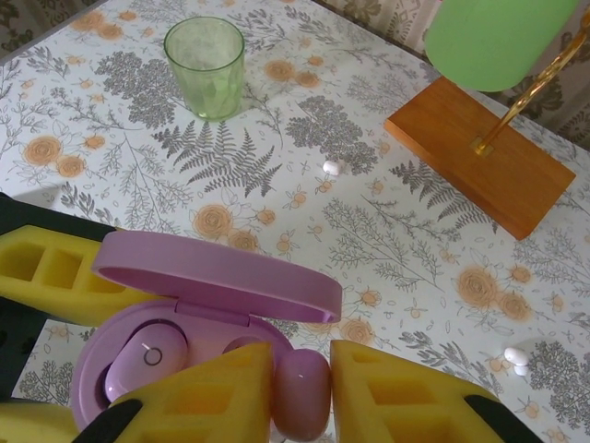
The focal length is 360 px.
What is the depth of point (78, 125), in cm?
42.7
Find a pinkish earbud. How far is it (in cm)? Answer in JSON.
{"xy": [154, 354], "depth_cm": 8.8}
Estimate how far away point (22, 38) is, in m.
0.533
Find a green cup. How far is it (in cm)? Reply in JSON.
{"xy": [204, 46], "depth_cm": 40.1}
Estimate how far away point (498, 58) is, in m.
0.242
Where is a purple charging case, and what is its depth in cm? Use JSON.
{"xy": [148, 267], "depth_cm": 7.0}
